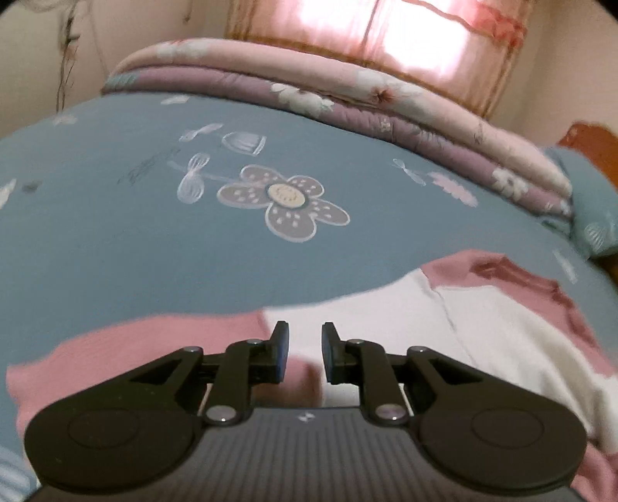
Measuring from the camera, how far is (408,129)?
2.462 feet

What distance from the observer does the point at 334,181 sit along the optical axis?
0.46 metres

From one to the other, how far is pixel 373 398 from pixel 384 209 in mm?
405

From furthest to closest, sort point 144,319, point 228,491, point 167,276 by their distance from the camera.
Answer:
1. point 167,276
2. point 144,319
3. point 228,491

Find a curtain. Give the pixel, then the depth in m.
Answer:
[386,34], 1.582 m

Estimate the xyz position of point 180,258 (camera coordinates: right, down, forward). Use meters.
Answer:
(-0.117, -0.003, 0.254)

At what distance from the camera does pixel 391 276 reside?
1.047 ft

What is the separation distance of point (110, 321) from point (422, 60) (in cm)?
239.3

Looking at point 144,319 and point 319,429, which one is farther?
point 144,319

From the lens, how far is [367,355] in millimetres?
92

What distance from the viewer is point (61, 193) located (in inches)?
10.63

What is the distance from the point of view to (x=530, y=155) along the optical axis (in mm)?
738

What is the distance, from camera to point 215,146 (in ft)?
1.49

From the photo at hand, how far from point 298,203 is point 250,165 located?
0.12 metres

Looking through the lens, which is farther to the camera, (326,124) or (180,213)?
(326,124)

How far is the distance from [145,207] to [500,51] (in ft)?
8.48

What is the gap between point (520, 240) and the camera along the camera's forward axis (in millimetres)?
557

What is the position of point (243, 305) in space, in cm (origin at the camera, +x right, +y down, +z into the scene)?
(-5.2, 3.7, 24.0)
